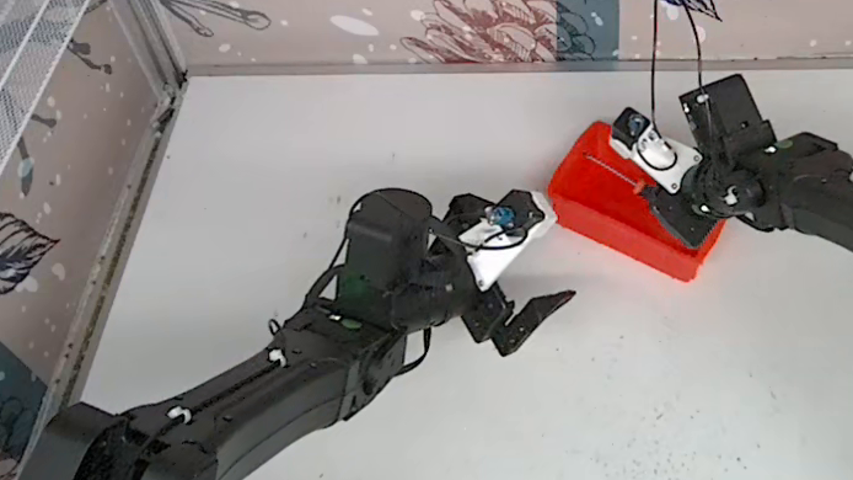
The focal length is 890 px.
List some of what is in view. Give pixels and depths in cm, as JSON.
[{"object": "white wire mesh shelf", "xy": [0, 33], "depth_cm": 83.7}]
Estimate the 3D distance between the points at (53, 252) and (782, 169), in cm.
80.1
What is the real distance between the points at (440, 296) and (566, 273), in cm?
30.2
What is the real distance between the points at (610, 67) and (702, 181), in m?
0.426
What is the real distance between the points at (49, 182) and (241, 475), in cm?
62.6
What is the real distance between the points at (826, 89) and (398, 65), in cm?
60.5
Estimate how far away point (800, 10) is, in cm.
121.1
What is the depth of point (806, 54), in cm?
128.5
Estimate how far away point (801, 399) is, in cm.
92.2
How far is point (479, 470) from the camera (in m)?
0.881
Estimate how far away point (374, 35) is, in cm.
123.1
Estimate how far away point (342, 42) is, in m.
1.248
